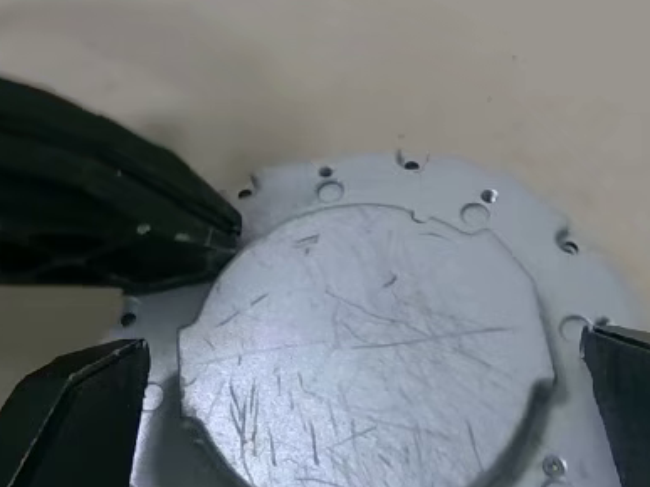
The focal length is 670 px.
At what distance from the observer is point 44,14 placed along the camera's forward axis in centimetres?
19.7

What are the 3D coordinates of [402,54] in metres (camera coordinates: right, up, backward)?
(0.021, 0.050, -0.182)

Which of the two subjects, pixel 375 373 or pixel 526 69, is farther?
pixel 526 69

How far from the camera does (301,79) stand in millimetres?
180

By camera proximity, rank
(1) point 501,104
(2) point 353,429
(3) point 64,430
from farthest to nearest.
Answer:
(1) point 501,104 → (2) point 353,429 → (3) point 64,430

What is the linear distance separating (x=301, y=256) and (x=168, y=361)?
30 millimetres

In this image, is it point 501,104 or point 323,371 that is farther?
point 501,104

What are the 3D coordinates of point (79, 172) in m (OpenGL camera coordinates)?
(-0.039, 0.011, -0.104)

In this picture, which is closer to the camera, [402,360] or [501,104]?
[402,360]

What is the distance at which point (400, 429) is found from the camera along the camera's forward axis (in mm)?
96

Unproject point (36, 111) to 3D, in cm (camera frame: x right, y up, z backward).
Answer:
(-4.6, 2.1, -10.4)

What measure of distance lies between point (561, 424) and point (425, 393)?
0.068 feet

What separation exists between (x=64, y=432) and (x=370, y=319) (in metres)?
0.051

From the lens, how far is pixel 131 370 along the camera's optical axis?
0.306 ft

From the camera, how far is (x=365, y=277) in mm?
108

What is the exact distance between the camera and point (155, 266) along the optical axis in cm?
11.7

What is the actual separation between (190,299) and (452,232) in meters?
0.049

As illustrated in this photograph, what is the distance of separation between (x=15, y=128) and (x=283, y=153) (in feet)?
0.250

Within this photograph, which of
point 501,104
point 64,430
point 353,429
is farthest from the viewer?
point 501,104

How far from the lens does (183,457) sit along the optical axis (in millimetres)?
101

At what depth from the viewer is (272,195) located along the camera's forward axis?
0.404 feet

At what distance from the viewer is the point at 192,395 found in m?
0.102
